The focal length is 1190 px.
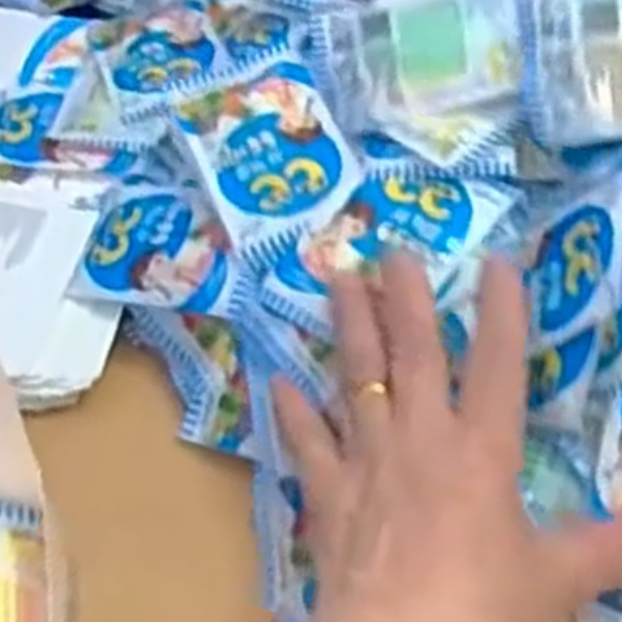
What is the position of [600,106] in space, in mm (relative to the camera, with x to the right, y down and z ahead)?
(117, -82, 480)

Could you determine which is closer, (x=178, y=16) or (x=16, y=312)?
(x=16, y=312)

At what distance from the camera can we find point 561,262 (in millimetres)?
475

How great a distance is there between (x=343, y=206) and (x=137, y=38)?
7.58 inches

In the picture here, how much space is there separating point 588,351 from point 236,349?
0.481ft

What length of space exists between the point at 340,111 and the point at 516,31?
8.8 cm

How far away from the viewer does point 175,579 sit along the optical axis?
497 mm

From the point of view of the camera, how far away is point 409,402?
445mm

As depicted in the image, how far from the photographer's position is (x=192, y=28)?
64.1cm

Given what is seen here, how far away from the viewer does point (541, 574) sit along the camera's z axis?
0.415 metres

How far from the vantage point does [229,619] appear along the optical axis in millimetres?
492

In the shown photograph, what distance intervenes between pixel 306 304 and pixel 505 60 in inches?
5.33

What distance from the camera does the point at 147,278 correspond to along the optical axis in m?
0.529

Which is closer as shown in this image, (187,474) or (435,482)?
(435,482)

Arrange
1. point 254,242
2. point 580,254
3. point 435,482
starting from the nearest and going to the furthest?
point 435,482
point 580,254
point 254,242

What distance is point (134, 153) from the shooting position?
1.939 feet

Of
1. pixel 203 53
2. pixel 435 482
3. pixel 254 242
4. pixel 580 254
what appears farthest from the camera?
pixel 203 53

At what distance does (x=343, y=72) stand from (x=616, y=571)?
0.796 ft

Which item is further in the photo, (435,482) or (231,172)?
(231,172)

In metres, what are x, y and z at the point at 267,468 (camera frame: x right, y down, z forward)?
(-0.018, 0.063, 0.496)

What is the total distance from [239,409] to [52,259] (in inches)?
4.84

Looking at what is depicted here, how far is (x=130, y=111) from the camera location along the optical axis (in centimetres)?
59.4

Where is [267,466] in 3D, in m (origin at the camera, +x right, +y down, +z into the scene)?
(-0.018, 0.062, 0.496)
